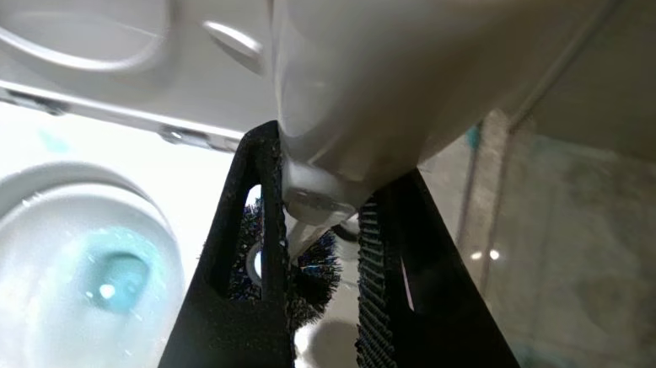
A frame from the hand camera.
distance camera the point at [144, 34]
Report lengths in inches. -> 17.8 in
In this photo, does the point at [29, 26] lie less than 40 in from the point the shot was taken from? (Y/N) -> Y
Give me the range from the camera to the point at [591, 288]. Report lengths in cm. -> 93.6 cm
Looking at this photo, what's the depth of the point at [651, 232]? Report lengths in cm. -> 97.4 cm
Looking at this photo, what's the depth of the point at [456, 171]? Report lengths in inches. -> 40.5 in
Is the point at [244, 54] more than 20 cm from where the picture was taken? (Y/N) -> Y
